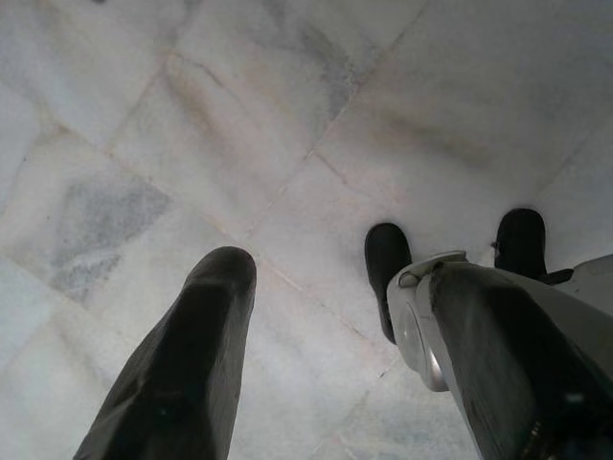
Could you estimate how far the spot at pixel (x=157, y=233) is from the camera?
26.1 inches
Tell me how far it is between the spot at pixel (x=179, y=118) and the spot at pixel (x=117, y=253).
10.1 inches
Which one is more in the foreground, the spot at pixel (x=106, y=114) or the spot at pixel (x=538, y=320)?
the spot at pixel (x=538, y=320)
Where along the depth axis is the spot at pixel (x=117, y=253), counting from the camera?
26.5 inches
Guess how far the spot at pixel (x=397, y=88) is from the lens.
24.0 inches
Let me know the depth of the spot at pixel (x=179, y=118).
25.2 inches
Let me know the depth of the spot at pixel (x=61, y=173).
26.2 inches
